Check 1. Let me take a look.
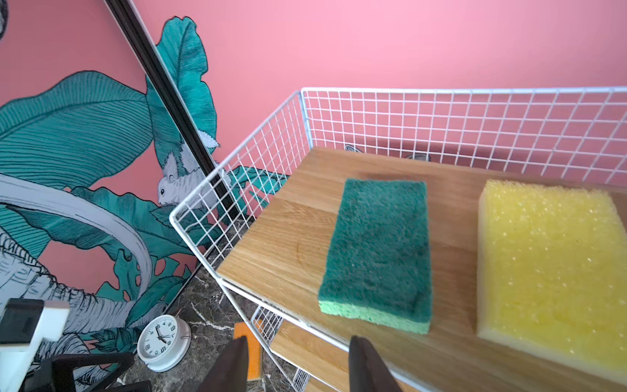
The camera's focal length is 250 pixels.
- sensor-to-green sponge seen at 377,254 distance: 18.2 centimetres
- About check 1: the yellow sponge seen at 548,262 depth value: 15.8 centimetres
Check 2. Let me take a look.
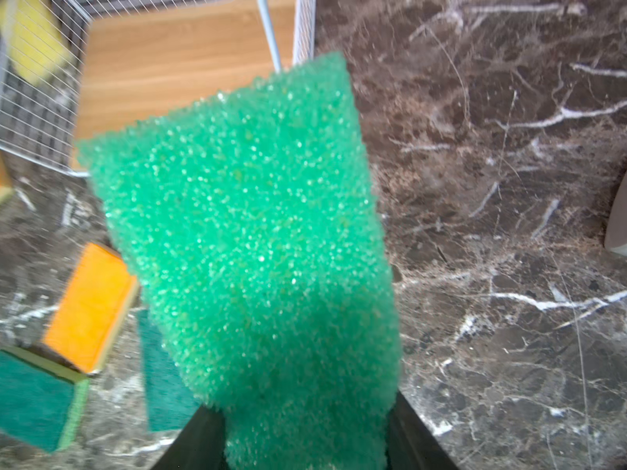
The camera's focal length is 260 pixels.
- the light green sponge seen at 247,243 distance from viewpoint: 6.1 centimetres
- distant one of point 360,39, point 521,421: point 360,39
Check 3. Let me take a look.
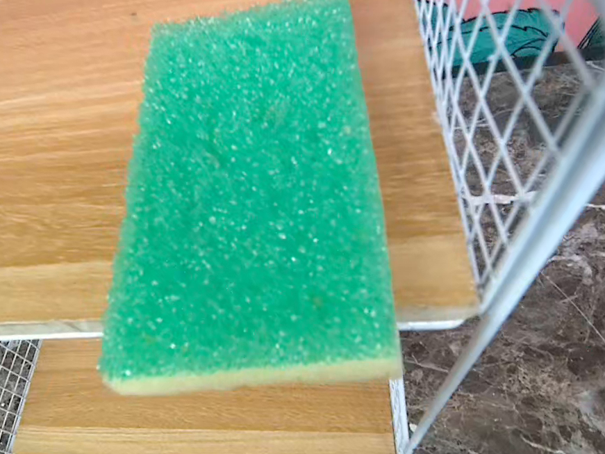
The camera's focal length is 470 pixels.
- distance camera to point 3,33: 21.2 centimetres
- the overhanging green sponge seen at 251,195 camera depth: 12.1 centimetres
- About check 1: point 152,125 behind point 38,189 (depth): 18.4 centimetres
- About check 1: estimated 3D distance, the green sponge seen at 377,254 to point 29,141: 62.8 centimetres
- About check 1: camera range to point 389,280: 16.7 centimetres
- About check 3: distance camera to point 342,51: 14.4 centimetres
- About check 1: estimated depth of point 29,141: 42.6 centimetres
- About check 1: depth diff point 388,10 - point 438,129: -6.5 centimetres
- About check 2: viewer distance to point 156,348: 26.3 centimetres
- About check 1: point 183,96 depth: 65.5 centimetres
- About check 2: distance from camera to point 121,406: 28.0 centimetres
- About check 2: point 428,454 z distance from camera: 6.3 centimetres
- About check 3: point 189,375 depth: 9.9 centimetres
